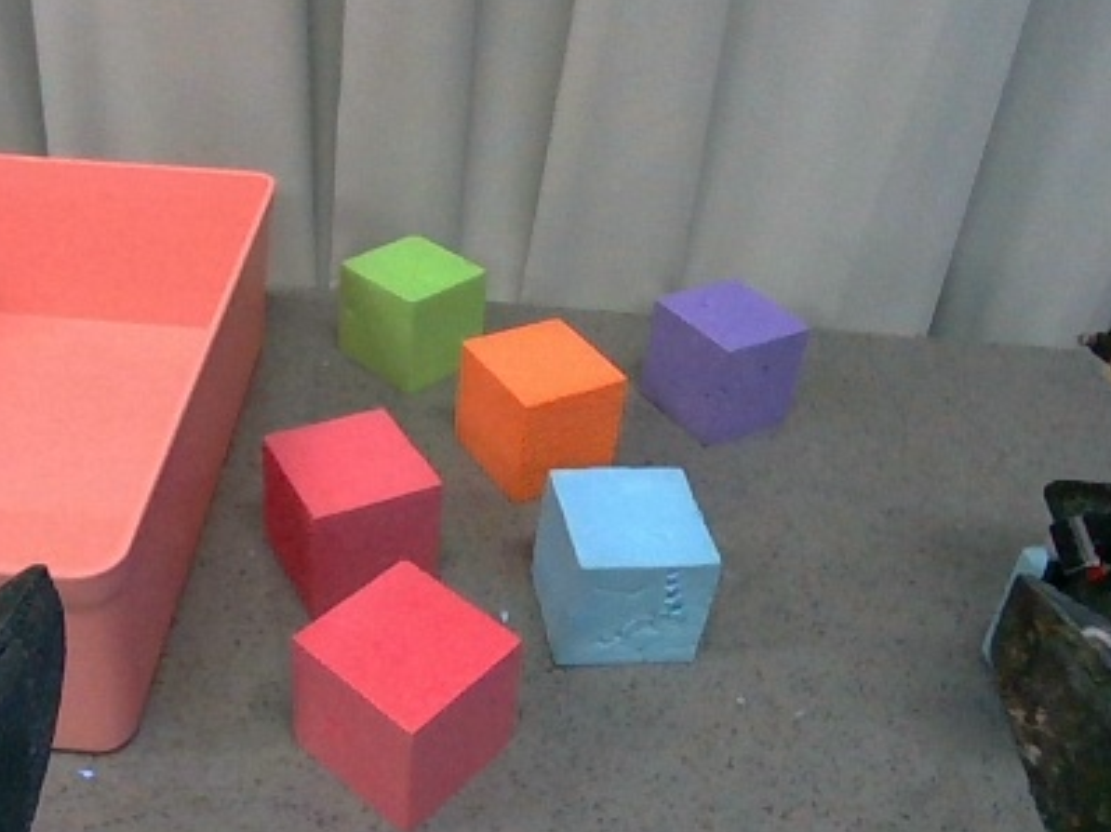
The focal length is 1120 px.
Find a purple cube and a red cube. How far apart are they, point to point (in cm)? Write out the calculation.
Purple cube: at (727, 350), depth ~ 56.8 cm
Red cube: at (403, 668), depth ~ 38.1 cm
Difference across the image ~ 20.1 cm
Depth difference = 56.8 - 38.1 = 18.7 cm
Distance = sqrt(difference across the image**2 + depth difference**2) = sqrt(20.1**2 + 18.7**2) = 27.5 cm
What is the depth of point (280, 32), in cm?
63.7
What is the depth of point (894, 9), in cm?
60.1
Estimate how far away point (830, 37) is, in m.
0.618
